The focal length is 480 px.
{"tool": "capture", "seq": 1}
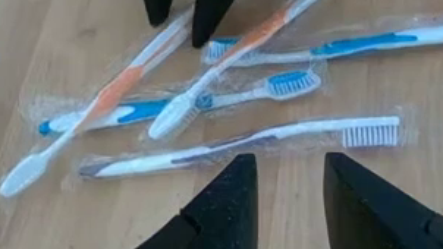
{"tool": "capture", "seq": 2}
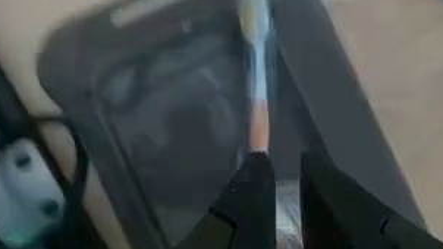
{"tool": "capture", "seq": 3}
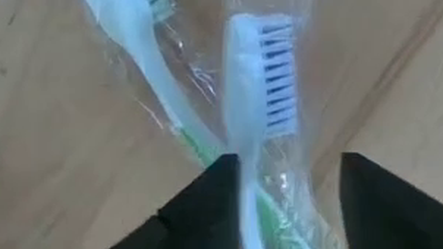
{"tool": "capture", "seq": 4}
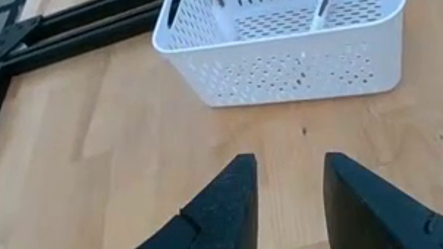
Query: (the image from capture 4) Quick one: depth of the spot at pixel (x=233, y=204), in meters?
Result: Roughly 0.080 meters
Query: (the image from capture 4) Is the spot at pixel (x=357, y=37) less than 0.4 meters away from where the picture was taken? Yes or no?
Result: Yes
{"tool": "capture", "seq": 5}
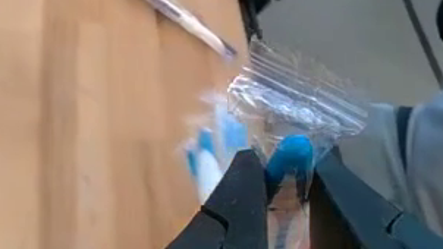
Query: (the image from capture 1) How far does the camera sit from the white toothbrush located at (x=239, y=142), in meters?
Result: Roughly 0.275 meters
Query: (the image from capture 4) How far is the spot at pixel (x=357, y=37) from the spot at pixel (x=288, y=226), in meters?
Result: Roughly 0.139 meters
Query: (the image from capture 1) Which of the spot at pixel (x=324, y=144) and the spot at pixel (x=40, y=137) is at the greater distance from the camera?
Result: The spot at pixel (x=40, y=137)
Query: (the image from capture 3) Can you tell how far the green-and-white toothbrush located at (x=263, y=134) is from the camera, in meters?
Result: Roughly 0.113 meters
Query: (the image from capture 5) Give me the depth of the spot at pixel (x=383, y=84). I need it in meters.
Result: Roughly 1.926 meters
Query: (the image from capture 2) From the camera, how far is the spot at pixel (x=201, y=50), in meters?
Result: Roughly 0.289 meters
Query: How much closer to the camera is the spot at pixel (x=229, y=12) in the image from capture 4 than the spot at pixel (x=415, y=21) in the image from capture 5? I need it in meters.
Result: 1.822 meters
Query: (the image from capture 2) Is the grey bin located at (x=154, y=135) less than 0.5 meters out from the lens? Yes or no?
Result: Yes
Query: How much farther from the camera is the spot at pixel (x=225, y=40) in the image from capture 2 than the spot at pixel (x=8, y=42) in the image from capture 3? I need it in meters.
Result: 0.168 meters
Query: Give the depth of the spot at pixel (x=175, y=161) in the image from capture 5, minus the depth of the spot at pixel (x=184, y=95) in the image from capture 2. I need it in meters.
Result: 0.067 meters
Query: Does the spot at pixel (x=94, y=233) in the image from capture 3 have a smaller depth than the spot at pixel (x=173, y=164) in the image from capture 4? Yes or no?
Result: Yes
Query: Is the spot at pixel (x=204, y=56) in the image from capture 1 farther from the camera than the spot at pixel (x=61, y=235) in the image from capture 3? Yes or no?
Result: Yes
